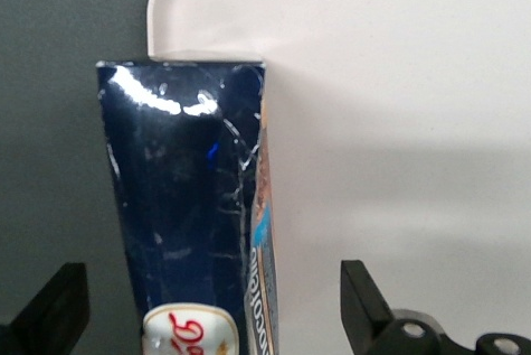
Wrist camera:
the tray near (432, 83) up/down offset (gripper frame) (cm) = 7 up
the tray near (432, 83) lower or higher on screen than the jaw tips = higher
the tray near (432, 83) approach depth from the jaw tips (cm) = 3
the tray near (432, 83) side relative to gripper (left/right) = right
